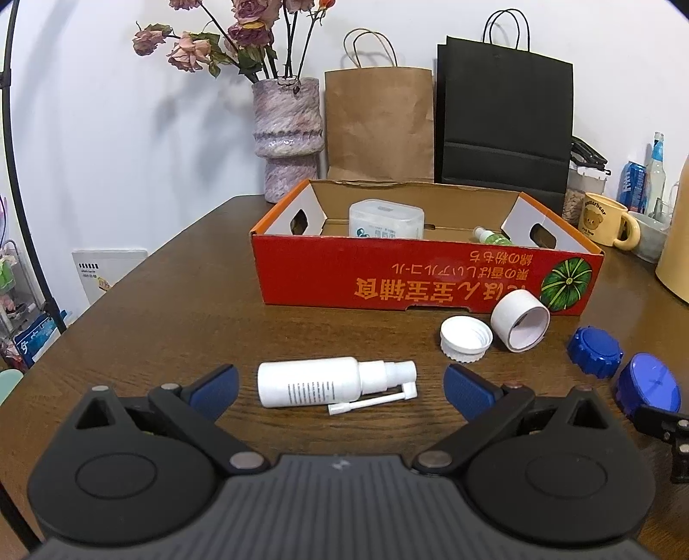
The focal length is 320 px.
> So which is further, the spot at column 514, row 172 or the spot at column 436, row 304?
The spot at column 514, row 172.
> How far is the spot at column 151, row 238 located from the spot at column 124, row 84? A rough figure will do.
About 47 centimeters.
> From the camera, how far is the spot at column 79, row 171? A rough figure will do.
About 72 centimeters.
